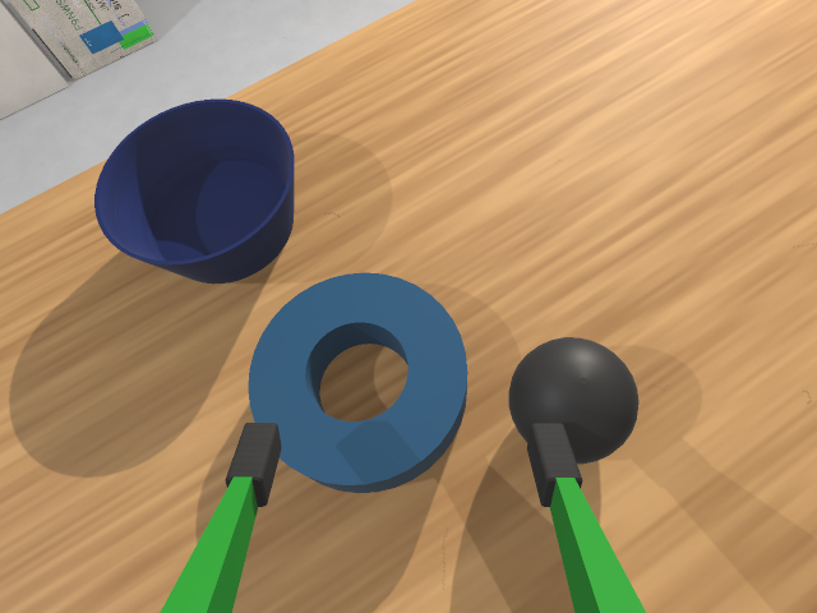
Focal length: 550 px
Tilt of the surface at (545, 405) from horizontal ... 38 deg
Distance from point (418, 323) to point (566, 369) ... 4.9 cm
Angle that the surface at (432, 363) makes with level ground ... 0 deg
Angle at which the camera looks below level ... 64 deg
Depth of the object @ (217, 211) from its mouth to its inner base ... 2.5 cm
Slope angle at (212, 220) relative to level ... 0 deg
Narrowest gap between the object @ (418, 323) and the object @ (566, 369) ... 1.3 cm
